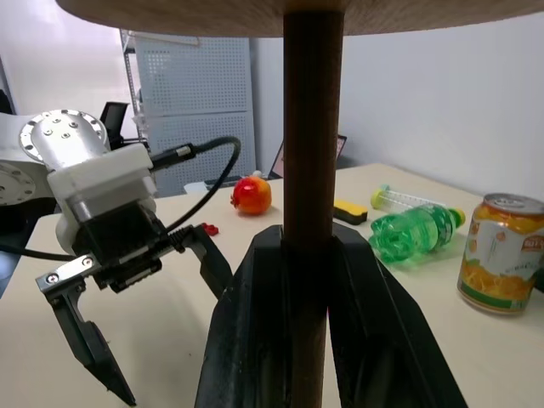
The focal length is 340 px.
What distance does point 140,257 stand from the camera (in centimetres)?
22.1

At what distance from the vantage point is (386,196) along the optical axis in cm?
59.5

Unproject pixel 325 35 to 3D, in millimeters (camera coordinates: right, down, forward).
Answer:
(12, -36, 71)

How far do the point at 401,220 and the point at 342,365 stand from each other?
0.378m

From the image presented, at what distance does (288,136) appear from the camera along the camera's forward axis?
7.7 centimetres

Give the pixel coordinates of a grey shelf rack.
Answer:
(191,94)

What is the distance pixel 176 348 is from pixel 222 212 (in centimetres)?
33.3

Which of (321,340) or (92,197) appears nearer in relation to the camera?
(321,340)

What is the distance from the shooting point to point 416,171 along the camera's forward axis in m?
0.782

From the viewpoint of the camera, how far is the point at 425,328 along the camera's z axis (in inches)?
2.41

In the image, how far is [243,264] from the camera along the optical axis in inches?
3.02

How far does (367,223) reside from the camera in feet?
1.771

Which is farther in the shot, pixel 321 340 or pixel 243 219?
pixel 243 219

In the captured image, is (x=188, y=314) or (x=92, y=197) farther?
(x=188, y=314)

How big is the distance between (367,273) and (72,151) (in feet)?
0.744

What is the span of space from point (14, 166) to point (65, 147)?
0.148ft

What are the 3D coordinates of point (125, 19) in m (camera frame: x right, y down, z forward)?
(-0.034, -0.044, 0.077)

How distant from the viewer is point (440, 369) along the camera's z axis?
0.056 metres
